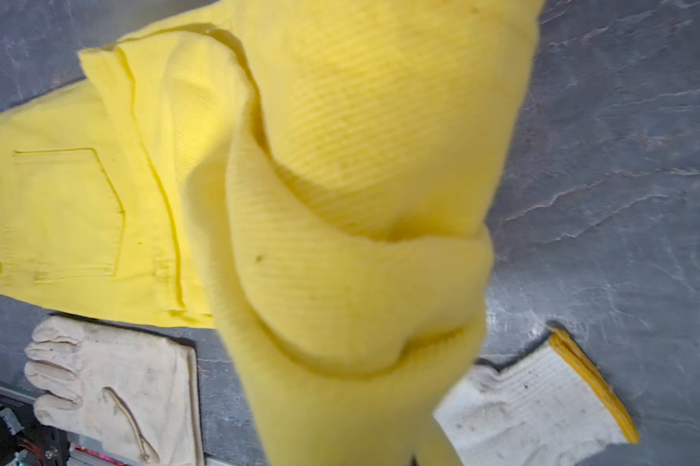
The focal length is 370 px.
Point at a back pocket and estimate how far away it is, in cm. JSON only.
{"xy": [67, 221], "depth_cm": 33.6}
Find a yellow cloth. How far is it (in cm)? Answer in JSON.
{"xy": [379, 24], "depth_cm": 5.3}
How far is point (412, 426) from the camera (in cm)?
6.2
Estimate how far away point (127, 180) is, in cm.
30.0
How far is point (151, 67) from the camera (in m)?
0.255
